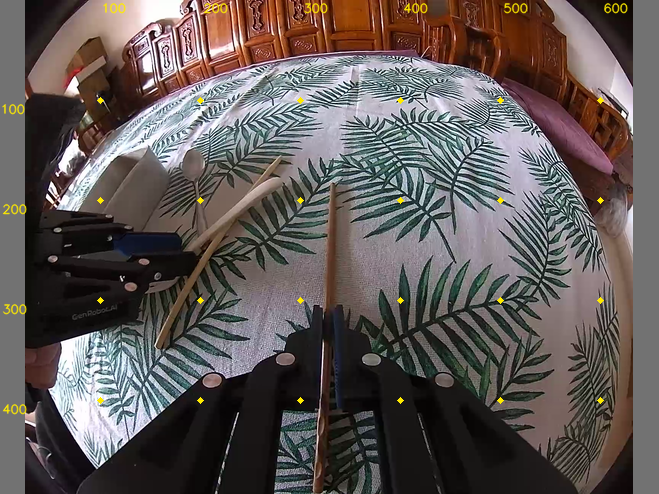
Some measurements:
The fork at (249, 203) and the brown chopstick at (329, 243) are 7 cm apart.
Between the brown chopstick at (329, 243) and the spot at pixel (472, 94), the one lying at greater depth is the spot at pixel (472, 94).
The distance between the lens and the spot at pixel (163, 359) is 12 cm.
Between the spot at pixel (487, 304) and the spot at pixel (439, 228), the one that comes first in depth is the spot at pixel (487, 304).
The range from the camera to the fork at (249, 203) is 17 cm.
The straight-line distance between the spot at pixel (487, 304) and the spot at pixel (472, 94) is 34 cm.
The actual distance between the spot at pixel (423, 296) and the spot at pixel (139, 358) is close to 21 cm.
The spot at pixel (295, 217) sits 16 cm from the camera.
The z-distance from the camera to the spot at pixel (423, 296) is 13 cm.
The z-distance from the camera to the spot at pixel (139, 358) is 12 cm.
